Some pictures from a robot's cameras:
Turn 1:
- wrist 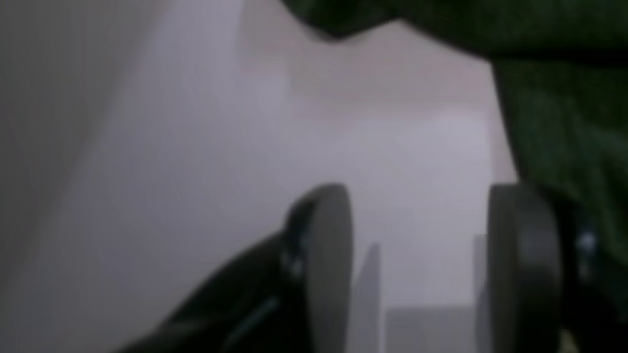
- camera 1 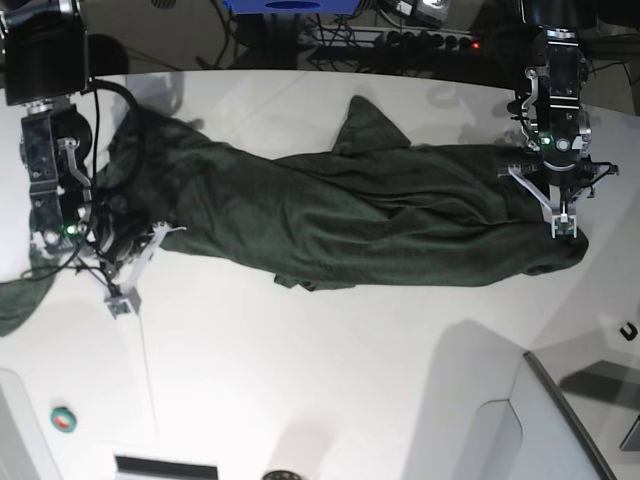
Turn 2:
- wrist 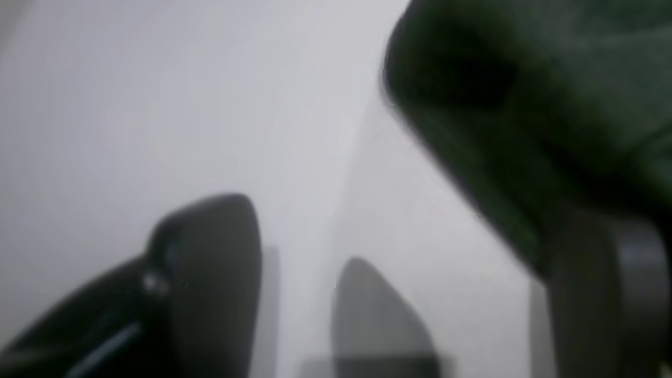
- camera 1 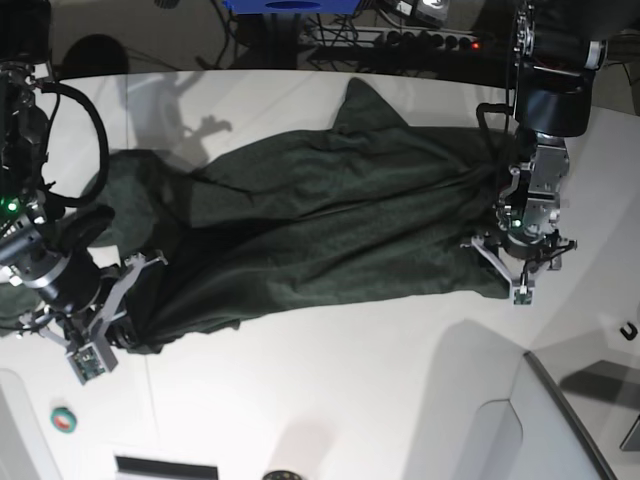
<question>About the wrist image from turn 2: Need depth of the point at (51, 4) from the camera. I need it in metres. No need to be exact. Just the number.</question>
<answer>0.19</answer>
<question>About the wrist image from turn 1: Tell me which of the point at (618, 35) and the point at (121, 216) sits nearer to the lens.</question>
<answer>point at (618, 35)</answer>
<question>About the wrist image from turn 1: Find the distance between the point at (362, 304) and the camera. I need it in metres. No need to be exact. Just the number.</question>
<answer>0.17</answer>
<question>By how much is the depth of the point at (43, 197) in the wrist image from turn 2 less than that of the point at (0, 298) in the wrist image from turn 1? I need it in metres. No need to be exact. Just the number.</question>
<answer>0.15</answer>
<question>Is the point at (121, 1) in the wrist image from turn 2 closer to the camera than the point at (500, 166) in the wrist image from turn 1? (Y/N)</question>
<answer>N.</answer>
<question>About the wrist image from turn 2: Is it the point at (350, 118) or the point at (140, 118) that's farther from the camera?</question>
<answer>point at (140, 118)</answer>
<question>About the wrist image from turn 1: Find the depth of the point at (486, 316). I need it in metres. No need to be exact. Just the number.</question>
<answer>0.14</answer>
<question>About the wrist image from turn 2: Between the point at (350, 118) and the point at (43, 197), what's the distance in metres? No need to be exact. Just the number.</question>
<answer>0.09</answer>
